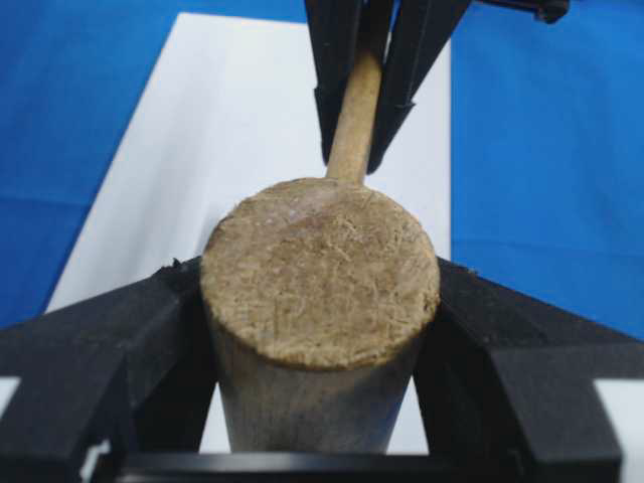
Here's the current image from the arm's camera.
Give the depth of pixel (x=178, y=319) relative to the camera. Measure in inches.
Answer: 4.5 in
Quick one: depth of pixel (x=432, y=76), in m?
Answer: 0.482 m
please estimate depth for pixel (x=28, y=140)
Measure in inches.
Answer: 17.2 in
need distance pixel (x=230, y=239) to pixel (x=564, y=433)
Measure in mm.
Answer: 62 mm
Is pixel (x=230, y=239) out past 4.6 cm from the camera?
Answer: yes
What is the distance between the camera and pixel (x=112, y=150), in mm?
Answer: 434 mm
